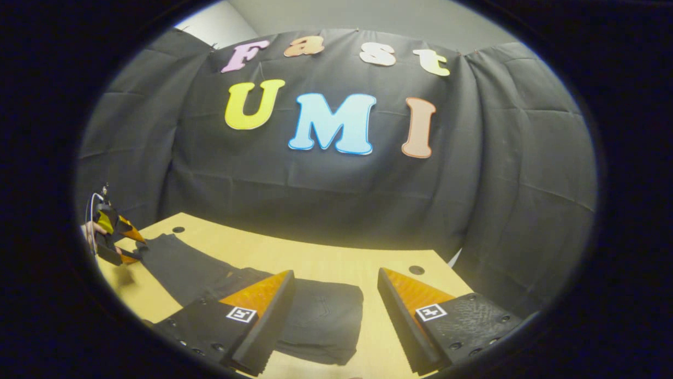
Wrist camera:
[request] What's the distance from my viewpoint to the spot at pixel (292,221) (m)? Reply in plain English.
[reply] The distance between the lens and the spot at pixel (292,221) is 0.760 m.
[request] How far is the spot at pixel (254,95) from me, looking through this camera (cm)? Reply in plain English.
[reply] The camera is separated from the spot at pixel (254,95) by 72.4 cm.
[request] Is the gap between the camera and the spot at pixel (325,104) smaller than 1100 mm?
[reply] yes
